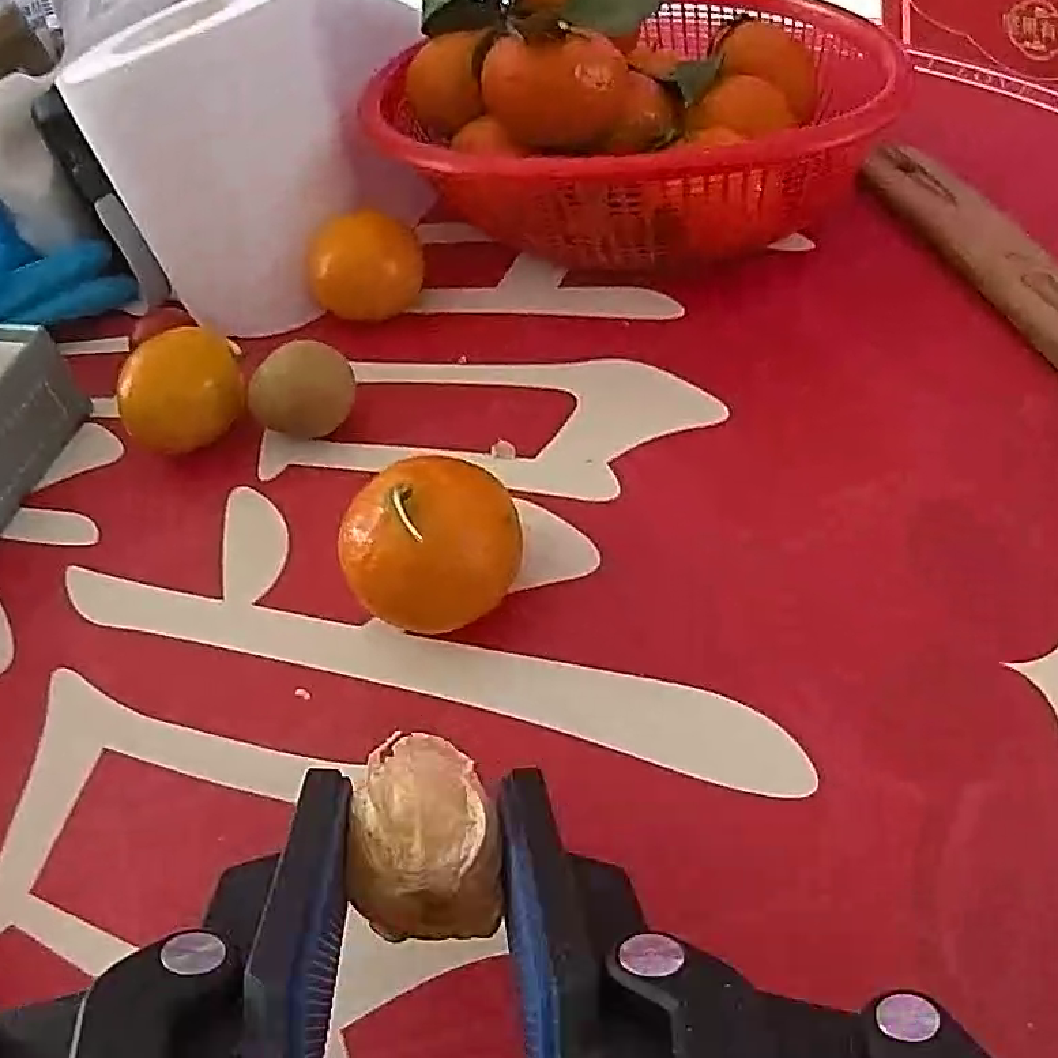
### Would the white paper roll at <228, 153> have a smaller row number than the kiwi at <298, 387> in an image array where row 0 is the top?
Yes

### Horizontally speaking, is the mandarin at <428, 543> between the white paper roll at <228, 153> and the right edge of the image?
Yes

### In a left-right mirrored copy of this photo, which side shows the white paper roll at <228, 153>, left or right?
Right

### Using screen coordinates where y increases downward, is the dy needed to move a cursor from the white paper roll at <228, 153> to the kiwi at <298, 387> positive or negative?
Positive

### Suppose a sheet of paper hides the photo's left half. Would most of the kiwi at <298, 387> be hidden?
Yes

